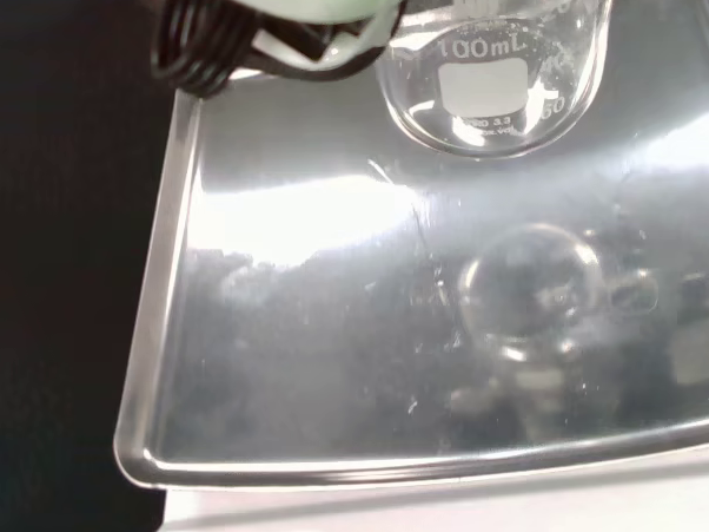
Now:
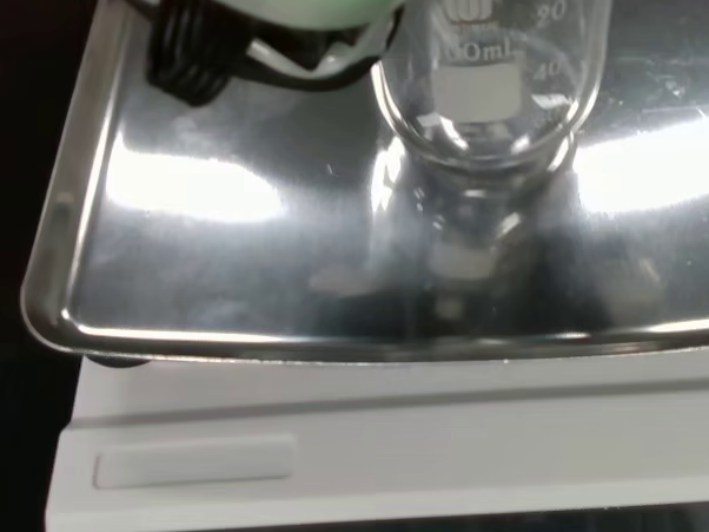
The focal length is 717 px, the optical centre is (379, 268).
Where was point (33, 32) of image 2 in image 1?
[117, 205]
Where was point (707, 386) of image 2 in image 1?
[655, 476]
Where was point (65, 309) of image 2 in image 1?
[146, 448]
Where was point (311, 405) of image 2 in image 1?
[335, 505]
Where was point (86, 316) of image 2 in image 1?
[163, 450]
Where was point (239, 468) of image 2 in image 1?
out of view
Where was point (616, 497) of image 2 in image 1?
out of view
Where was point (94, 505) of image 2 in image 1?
out of view
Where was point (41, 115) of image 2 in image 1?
[127, 276]
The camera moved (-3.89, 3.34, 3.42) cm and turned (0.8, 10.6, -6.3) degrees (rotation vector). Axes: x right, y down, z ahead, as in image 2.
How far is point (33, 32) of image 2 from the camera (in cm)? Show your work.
Same point in image 1: (117, 205)
Lens distortion: small
Without the rotation = (117, 205) rotated by (-0.8, -10.6, 6.3) degrees = (-36, 171)
Shift in y = 171 - 32 = 139 px
Pixels from centre = 171 - 268 = -97 px
Depth = (focal length * move down - pixels from centre * move ahead) / shift = (717 * 3.34 - (-97) * 3.42) / 139 = (2394.78 - (-331.74)) / 139 = 2726.52 / 139 = 19.6 cm
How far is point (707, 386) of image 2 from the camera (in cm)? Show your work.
Same point in image 1: (655, 476)
Lens distortion: small
Without the rotation = (655, 476) rotated by (-0.8, -10.6, 6.3) degrees = (489, 497)
Shift in x = 489 - 707 = -218 px
Pixels from centre = 489 - 379 = 110 px
Depth = (focal length * move right - pixels from centre * move ahead) / shift = (717 * (-3.89) - 110 * 3.42) / (-218) = (-2789.13 - 376.2) / (-218) = -3165.33 / (-218) = 14.5 cm
